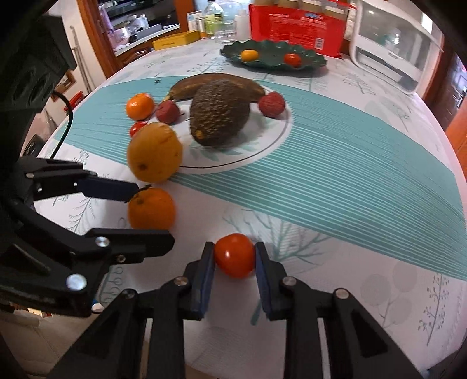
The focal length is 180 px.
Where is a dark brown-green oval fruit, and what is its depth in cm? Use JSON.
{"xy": [219, 109], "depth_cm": 14.2}
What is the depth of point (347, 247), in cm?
12.3
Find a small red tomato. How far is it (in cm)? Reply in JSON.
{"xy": [234, 252], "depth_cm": 10.5}
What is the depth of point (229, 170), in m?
0.166
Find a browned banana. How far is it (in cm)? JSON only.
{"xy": [184, 90], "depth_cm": 21.5}
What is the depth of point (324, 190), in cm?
14.9
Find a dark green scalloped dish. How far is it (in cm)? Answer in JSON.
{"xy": [271, 52], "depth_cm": 32.1}
